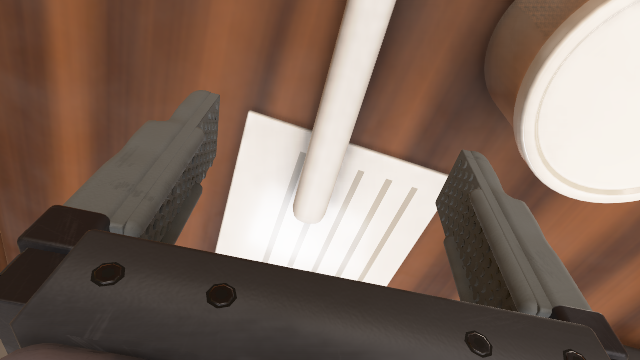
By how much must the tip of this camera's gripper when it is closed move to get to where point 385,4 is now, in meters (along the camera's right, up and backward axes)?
(0.023, 0.068, -0.018)

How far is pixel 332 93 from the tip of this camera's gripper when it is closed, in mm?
54

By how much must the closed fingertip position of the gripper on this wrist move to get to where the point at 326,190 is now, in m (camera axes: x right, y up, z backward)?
(-0.002, -0.018, -0.076)

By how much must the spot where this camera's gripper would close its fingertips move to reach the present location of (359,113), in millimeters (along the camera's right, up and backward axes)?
(17, 28, -72)

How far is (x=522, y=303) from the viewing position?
0.090 meters

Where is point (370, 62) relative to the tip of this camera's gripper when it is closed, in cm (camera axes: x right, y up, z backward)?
(1.9, 4.7, -3.4)

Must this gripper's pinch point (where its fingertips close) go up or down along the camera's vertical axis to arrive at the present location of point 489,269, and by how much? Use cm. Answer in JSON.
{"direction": "down", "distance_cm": 3.8}

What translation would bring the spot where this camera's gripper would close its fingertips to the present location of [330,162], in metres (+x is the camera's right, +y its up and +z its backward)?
(0.000, -0.001, -0.064)

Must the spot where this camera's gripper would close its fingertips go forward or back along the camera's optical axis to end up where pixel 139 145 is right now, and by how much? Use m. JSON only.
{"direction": "back", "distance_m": 0.049}

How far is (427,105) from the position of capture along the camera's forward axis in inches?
8.66

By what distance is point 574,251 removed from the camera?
0.905ft

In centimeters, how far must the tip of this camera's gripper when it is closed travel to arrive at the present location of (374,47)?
6.3

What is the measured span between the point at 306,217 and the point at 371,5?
128mm

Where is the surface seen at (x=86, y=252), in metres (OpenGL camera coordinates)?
(-0.038, -0.012, -0.061)

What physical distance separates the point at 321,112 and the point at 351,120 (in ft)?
0.055

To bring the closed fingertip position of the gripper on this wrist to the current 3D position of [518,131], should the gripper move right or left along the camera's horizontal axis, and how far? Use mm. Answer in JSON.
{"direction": "right", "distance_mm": 74}

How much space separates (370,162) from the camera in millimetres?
241

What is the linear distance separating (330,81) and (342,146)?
0.037 metres

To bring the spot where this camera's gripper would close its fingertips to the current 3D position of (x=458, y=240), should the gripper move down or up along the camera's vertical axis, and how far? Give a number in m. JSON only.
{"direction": "down", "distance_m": 0.033}

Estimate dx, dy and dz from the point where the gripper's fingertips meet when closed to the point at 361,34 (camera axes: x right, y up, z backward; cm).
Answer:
(1.3, 5.7, -2.5)
